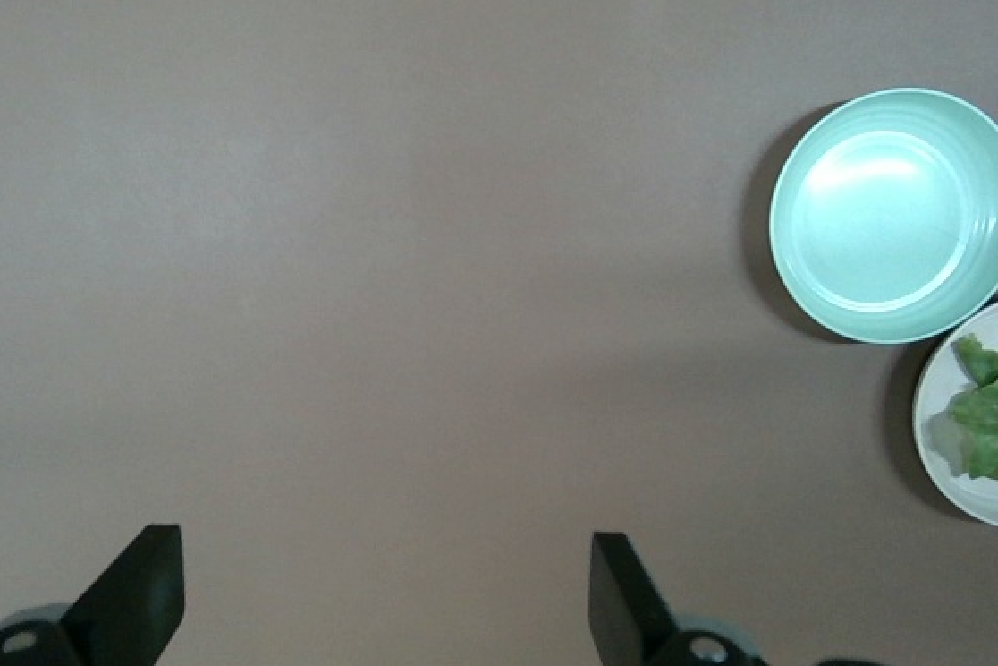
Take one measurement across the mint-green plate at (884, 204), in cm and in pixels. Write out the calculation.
True size ≈ 19.7 cm
Edges: (883, 92), (883, 342)
Size in the image = 342 − 92 = 250 px
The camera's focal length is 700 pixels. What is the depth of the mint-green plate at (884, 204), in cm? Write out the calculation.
Distance = focal length × true size ÷ size in the image = 700 × 19.7 ÷ 250 = 55.2 cm
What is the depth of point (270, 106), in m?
0.561
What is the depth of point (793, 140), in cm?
55.5
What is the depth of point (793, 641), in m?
0.607
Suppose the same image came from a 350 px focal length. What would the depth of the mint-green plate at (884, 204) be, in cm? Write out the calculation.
Distance = focal length × true size ÷ size in the image = 350 × 19.7 ÷ 250 = 27.6 cm
